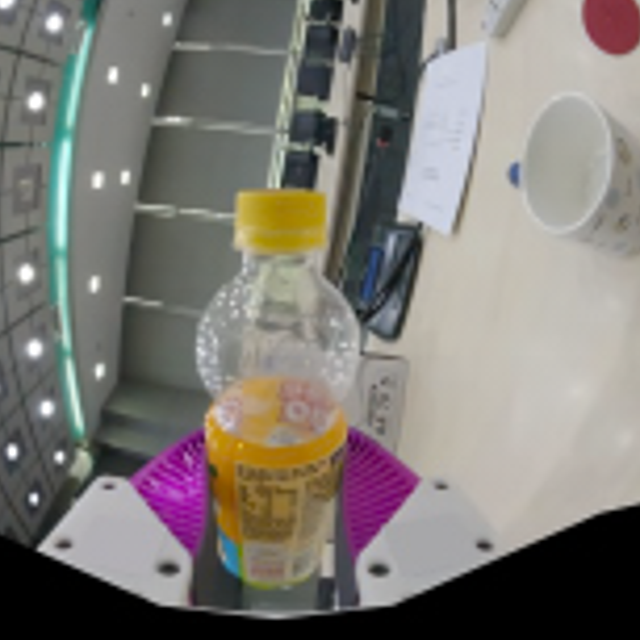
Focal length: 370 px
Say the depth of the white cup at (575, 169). 0.21 meters
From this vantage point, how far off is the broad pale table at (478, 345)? 0.39 meters
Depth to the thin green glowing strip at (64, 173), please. 2.62 meters
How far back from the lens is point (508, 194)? 0.35 meters
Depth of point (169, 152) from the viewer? 4.60 meters
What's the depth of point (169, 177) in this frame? 4.69 meters
